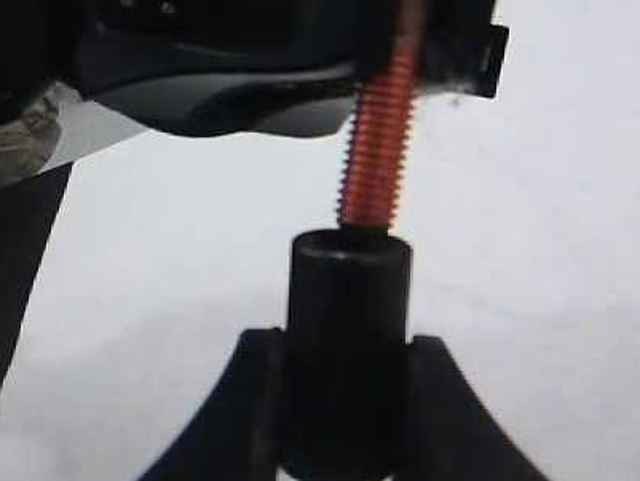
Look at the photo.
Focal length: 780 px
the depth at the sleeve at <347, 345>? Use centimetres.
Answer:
11 centimetres
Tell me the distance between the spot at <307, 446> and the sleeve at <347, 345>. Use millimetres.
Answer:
16 millimetres
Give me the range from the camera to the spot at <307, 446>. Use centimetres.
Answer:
11 centimetres
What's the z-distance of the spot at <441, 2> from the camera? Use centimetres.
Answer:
11 centimetres
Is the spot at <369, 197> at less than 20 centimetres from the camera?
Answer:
yes
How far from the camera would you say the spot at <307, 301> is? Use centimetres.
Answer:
11 centimetres
